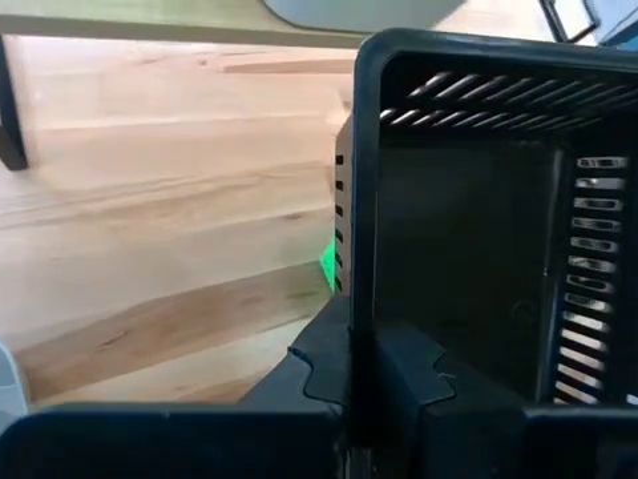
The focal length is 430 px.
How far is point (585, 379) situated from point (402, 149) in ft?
0.414

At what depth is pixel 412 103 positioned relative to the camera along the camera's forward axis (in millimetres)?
128

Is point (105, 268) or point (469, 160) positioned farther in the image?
point (105, 268)

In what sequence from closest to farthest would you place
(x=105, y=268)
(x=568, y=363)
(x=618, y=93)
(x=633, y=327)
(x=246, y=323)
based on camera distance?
(x=618, y=93), (x=633, y=327), (x=568, y=363), (x=105, y=268), (x=246, y=323)

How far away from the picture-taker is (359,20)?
0.779 ft

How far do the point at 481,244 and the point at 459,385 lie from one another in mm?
125

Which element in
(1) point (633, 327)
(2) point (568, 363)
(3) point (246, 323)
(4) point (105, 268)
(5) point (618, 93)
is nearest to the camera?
(5) point (618, 93)

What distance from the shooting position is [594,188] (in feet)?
0.582

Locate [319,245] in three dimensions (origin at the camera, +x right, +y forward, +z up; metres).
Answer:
(0.000, 0.375, -0.005)

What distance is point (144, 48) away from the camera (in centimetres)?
35.3

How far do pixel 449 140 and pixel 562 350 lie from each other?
0.107 meters

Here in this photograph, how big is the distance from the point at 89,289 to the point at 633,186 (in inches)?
12.14

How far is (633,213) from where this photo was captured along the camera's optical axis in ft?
0.539

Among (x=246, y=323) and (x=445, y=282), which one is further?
(x=246, y=323)

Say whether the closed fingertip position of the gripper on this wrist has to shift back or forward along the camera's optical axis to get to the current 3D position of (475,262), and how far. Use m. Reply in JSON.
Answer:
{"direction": "forward", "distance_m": 0.069}

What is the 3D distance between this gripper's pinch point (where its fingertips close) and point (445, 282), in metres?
0.078

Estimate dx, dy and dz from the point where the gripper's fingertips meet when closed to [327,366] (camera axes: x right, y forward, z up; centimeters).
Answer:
(-1.0, -4.1, 0.0)

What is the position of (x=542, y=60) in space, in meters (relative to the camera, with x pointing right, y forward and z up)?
(0.050, 0.096, 0.040)

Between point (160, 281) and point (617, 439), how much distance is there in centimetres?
30.9

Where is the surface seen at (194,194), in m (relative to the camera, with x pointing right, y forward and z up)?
(-0.098, 0.339, 0.035)

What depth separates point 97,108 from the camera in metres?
0.324

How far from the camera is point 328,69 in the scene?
1.419 ft

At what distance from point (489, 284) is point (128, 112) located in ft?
0.959

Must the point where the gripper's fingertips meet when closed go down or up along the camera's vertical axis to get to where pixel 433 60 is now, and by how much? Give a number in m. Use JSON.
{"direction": "up", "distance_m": 0.059}

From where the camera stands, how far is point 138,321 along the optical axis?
0.297 metres

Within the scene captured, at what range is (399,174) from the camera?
168 mm

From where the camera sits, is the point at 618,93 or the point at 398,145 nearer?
the point at 618,93
